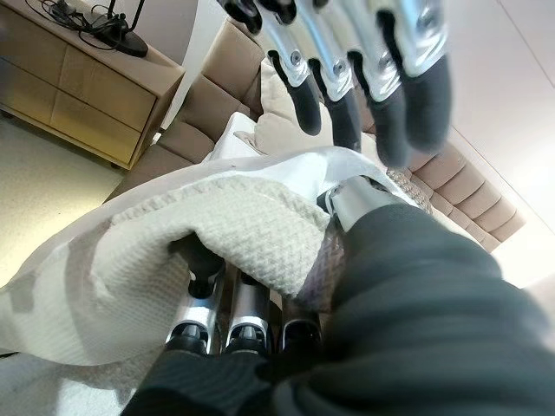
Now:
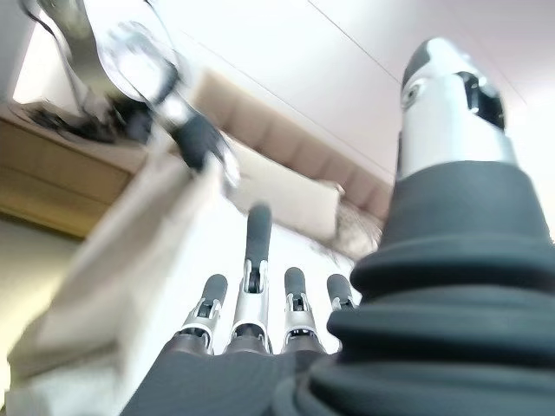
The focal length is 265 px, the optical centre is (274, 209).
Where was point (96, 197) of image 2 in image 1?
[122, 120]
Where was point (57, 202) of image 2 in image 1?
[82, 120]
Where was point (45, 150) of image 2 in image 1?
[67, 57]
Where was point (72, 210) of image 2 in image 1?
[97, 131]
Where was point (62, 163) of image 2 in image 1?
[86, 75]
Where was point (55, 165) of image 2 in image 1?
[79, 77]
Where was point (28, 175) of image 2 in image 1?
[51, 85]
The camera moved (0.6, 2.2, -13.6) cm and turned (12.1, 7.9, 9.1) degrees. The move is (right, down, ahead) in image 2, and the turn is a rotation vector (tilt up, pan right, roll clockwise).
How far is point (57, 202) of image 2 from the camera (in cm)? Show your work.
Match in image 1: (82, 120)
Lens distortion: small
Corrected for the turn = (82, 120) rotated by (-12.1, -7.9, -9.1) degrees = (20, 208)
Disparity in x = 20 − 57 = -37 px
Pixels from centre = 20 − 274 = -254 px
Depth = (focal length × move right − pixels from centre × move ahead) / disparity = (265 × 0.6 − (-254) × (-13.6)) / (-37) = (159 − 3454.4) / (-37) = -3295.4 / (-37) = 89.1 cm
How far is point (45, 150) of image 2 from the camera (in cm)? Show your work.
Match in image 1: (67, 57)
Lens distortion: small
Corrected for the turn = (67, 57) rotated by (-12.1, -7.9, -9.1) degrees = (4, 147)
Disparity in x = 4 − 45 = -41 px
Pixels from centre = 4 − 274 = -270 px
Depth = (focal length × move right − pixels from centre × move ahead) / disparity = (265 × 0.6 − (-270) × (-13.6)) / (-41) = (159 − 3672) / (-41) = -3513 / (-41) = 85.7 cm
